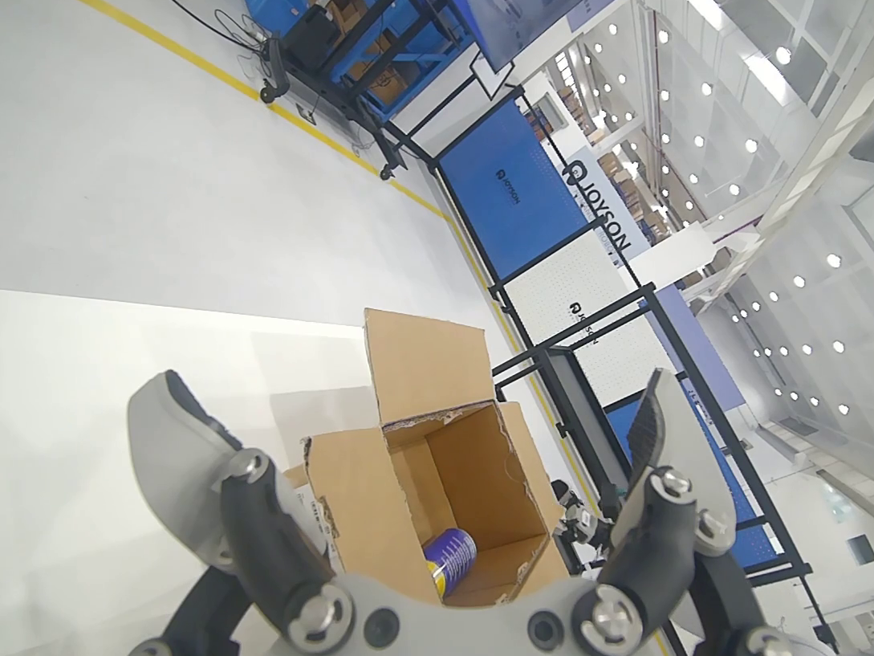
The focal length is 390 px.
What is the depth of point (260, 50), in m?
2.151
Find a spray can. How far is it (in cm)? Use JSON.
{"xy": [450, 556], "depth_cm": 51.3}
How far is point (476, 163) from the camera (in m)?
3.697
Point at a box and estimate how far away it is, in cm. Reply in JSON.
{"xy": [470, 482], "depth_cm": 65.4}
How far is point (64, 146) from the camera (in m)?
1.006
